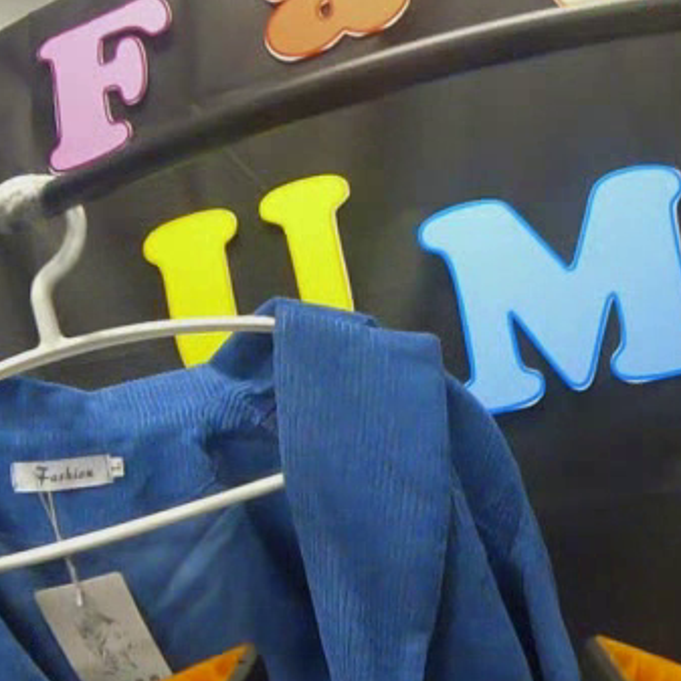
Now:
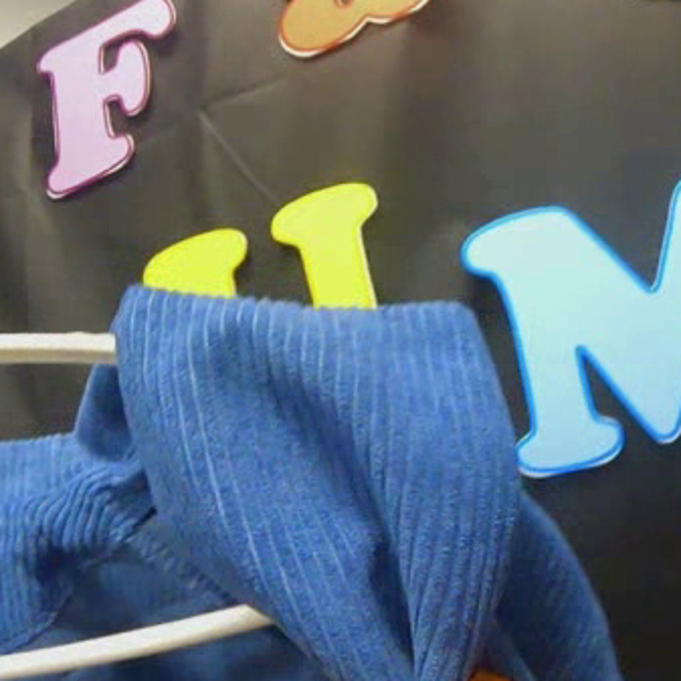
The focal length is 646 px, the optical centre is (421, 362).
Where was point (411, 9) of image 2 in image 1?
[383, 25]
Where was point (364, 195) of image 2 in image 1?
[338, 184]
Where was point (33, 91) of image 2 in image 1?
[33, 77]
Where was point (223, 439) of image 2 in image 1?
[345, 362]
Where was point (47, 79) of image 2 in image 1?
[47, 67]
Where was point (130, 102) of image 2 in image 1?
[128, 92]
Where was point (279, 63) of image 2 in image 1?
[266, 65]
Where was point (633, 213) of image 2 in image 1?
[559, 206]
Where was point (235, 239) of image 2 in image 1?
[226, 217]
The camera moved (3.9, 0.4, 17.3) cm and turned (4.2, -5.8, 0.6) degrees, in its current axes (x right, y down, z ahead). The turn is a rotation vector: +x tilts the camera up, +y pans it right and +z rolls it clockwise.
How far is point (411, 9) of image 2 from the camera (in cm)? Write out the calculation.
Same point in image 1: (383, 25)
Lens distortion: too large to triangulate
Depth ≈ 72.9 cm
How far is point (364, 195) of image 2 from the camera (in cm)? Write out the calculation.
Same point in image 1: (338, 184)
Lens distortion: too large to triangulate
Depth ≈ 75.7 cm
